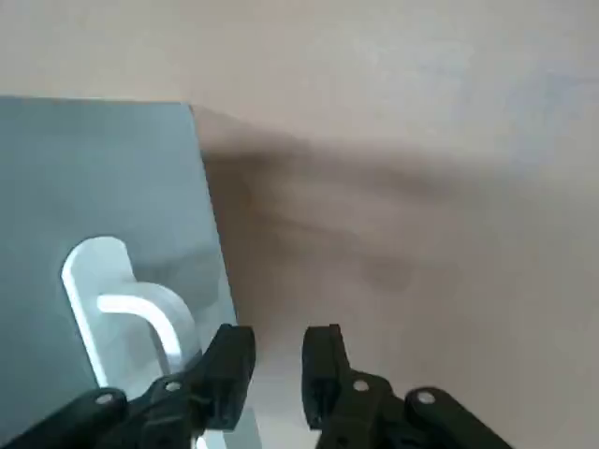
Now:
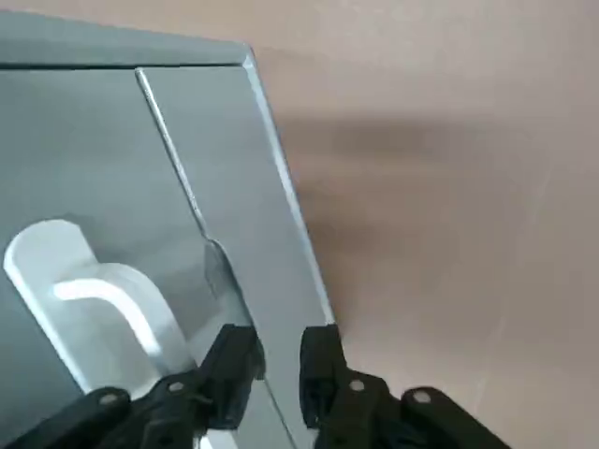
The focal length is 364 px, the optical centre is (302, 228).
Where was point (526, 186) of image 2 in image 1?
[407, 259]
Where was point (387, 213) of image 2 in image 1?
[293, 264]
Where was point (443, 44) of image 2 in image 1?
[343, 130]
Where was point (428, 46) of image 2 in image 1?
[332, 130]
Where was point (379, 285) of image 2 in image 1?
[283, 327]
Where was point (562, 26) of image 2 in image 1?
[436, 134]
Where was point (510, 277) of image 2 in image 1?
[393, 337]
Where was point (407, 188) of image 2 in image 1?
[310, 245]
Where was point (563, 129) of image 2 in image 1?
[438, 216]
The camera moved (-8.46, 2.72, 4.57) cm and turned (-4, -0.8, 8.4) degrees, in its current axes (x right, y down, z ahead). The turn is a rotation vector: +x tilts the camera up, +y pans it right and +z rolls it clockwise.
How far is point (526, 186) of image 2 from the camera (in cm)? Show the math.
Same point in image 1: (407, 259)
Lens distortion: small
Corrected for the turn = (407, 259) rotated by (4, 0.8, -8.4) degrees = (414, 218)
Disparity in x = 414 - 526 = -112 px
Pixels from centre = 414 - 302 = 112 px
Depth = (focal length × move right - pixels from centre × move ahead) / disparity = (364 × (-8.46) - 112 × 4.57) / (-112) = (-3079.44 - 511.84) / (-112) = -3591.28 / (-112) = 32.1 cm
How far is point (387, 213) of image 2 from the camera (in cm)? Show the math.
Same point in image 1: (293, 264)
Lens distortion: small
Corrected for the turn = (293, 264) rotated by (4, 0.8, -8.4) degrees = (302, 239)
Disparity in x = 302 - 387 = -85 px
Pixels from centre = 302 - 302 = 0 px
Depth = (focal length × move right - pixels from centre × move ahead) / disparity = (364 × (-8.46) - 0 × 4.57) / (-85) = (-3079.44 - 0) / (-85) = -3079.44 / (-85) = 36.2 cm
